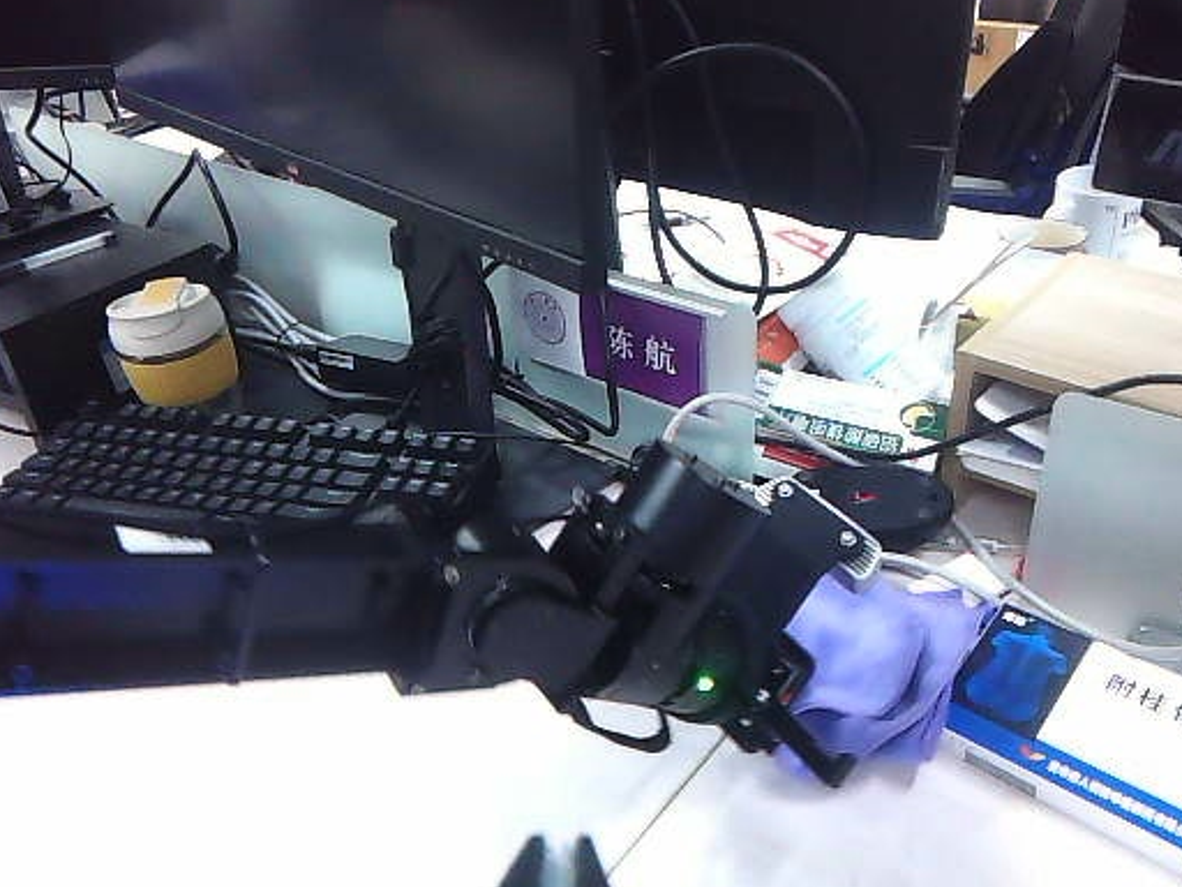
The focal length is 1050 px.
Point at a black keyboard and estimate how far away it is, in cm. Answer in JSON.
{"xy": [137, 465], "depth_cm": 77.6}
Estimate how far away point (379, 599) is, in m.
0.38
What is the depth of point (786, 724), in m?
0.51
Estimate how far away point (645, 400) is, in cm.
77.5
